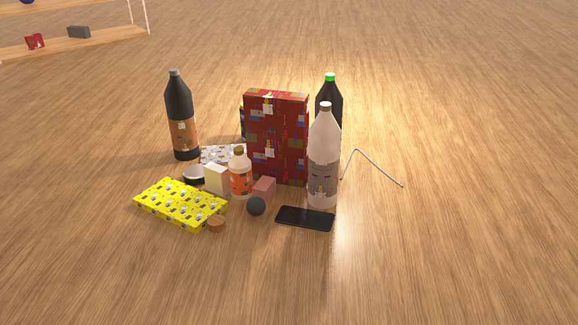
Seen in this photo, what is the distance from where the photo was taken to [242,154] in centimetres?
124.4

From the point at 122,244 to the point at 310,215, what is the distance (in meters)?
0.508

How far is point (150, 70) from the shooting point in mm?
2257

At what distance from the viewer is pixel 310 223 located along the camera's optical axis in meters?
1.191

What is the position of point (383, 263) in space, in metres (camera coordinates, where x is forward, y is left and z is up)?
(1.071, -0.233, -0.249)

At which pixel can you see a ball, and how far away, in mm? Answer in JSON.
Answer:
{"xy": [255, 206], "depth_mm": 1198}

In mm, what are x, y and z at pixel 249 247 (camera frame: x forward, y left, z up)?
(1126, 103, -220)

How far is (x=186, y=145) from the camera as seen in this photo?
1.459 m

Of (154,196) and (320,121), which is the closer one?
(320,121)

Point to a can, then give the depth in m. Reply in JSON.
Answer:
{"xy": [194, 175], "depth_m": 1.354}

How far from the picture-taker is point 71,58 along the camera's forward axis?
2443 millimetres

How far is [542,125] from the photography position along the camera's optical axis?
167.9cm

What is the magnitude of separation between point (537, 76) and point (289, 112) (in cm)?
152.1

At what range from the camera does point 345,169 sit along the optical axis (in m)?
1.426

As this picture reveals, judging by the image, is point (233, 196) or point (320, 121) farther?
point (233, 196)

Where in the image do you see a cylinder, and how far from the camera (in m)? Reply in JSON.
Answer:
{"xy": [216, 223], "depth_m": 1.171}

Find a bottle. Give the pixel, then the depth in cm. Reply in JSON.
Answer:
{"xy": [181, 118], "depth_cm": 140.6}

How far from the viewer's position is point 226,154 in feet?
4.946

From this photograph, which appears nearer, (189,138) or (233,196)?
(233,196)

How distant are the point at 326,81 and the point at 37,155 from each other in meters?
1.047

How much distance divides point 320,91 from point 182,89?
437 mm
